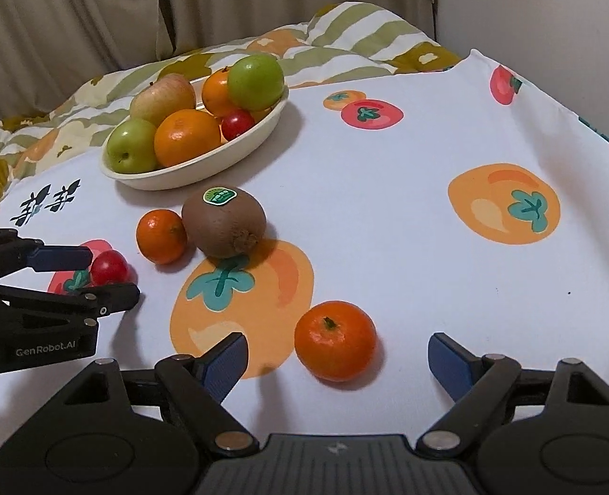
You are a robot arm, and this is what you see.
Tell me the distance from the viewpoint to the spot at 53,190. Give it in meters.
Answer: 0.356
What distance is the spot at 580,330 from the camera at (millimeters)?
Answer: 150
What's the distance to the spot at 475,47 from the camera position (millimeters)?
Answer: 969
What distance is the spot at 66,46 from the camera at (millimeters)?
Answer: 1021
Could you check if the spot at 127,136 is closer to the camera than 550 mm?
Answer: yep
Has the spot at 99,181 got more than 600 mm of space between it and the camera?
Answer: nope
